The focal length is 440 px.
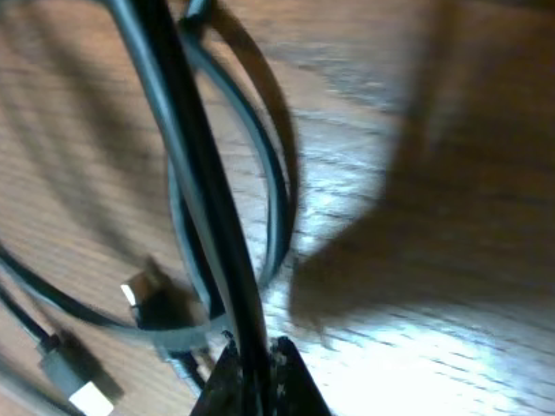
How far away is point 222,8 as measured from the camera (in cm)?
8.9

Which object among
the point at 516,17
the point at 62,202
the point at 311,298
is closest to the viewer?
the point at 516,17

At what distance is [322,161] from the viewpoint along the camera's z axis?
0.299 ft

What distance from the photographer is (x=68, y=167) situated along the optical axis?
0.409 feet

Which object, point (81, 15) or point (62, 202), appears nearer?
point (81, 15)

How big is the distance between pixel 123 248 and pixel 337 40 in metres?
0.08

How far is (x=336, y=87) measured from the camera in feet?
0.28

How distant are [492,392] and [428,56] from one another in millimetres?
68

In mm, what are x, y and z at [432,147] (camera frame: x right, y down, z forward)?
(28, -11, 82)

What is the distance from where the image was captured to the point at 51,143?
12.4cm

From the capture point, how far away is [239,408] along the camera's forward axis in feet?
0.22

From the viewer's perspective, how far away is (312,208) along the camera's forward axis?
0.10 metres

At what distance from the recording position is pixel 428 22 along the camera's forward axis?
7.5cm

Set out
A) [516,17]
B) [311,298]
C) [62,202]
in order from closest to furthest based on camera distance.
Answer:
1. [516,17]
2. [311,298]
3. [62,202]

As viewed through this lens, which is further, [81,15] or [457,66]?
[81,15]

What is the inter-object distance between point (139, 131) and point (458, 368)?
9.1 centimetres

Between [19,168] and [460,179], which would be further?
[19,168]

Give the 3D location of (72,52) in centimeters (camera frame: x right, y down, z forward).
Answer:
(-5.2, -3.9, 11.0)

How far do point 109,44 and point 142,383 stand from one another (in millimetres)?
106

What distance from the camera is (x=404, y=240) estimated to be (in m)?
0.09

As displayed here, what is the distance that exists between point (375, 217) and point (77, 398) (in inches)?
5.16

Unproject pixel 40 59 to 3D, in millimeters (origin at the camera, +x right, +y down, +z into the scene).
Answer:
(-64, -40, 115)

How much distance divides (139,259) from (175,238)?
17mm
